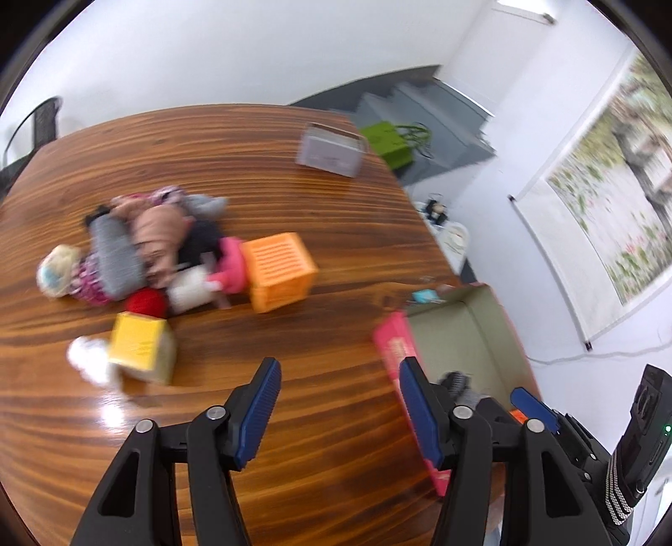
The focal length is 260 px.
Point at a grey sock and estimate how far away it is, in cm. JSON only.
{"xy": [122, 268], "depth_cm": 17.1}
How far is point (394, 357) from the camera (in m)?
0.255
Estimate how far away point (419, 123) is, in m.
1.278
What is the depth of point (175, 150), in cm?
34.8
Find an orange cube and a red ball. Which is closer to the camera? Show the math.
Orange cube: pixel (281, 268), depth ~ 23.4 cm
Red ball: pixel (150, 302), depth ~ 19.1 cm
Comparison: 19.1 < 23.4
Closer: red ball
